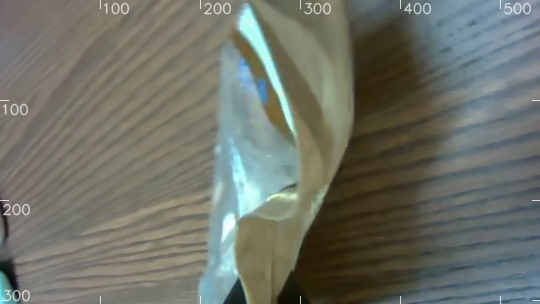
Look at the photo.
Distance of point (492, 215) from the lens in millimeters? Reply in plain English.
It's 146 millimetres away.
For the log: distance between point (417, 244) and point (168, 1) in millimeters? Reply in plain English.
Roughly 183 millimetres.
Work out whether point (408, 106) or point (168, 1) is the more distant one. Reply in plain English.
Point (168, 1) lies farther out.
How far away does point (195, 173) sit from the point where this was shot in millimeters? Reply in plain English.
Point (195, 173) sits about 220 millimetres away.
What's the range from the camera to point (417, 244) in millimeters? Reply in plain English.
Depth: 164 millimetres.
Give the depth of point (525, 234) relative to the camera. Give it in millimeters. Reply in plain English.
Depth: 142 millimetres.
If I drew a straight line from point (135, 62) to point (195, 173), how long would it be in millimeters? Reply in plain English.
About 80 millimetres apart.
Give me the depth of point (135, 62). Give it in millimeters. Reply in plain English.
I'd say 228 millimetres.
